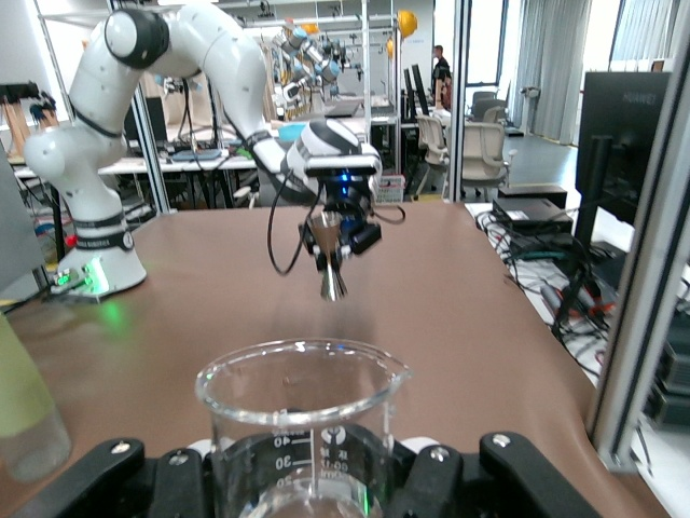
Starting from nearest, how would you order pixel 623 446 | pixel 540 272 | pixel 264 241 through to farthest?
1. pixel 623 446
2. pixel 540 272
3. pixel 264 241

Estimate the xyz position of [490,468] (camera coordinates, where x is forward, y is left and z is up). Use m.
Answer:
(0.100, -0.034, -0.050)

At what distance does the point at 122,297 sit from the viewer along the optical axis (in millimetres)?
1021

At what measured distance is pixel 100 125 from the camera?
89.9 cm

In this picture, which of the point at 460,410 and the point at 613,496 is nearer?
the point at 613,496

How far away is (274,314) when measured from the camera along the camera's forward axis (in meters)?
0.912

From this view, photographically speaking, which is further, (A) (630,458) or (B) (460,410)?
(B) (460,410)

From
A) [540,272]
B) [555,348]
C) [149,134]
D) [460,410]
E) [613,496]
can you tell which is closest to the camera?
[613,496]

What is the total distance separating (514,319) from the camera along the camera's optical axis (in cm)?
84.1

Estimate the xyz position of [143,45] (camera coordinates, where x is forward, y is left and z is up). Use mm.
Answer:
(768, 379, 399)

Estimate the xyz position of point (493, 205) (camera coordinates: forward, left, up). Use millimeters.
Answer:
(1450, -507, 192)

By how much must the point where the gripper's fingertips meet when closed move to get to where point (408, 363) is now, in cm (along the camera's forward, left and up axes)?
(57.2, -11.7, -12.1)

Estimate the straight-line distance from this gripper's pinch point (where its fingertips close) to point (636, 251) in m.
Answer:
0.430

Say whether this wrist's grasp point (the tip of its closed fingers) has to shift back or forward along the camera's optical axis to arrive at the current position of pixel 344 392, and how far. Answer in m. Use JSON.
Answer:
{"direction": "back", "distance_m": 0.027}

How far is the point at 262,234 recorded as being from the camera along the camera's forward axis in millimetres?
1379

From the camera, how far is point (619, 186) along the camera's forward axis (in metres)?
0.944

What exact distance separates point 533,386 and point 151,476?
2.206ft

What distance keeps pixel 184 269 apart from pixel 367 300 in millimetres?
545

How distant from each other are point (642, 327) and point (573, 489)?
1.485ft

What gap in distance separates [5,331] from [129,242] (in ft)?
1.922

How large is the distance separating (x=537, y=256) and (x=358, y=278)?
47.8 cm

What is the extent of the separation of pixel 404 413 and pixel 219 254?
0.818 m

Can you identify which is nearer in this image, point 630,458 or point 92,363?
point 630,458

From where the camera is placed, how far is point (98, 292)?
1002 millimetres

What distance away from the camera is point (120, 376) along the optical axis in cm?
74.3

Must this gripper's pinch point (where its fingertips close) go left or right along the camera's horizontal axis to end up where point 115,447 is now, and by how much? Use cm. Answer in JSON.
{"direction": "left", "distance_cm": 4.6}

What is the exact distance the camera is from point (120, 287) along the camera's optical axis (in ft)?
3.385
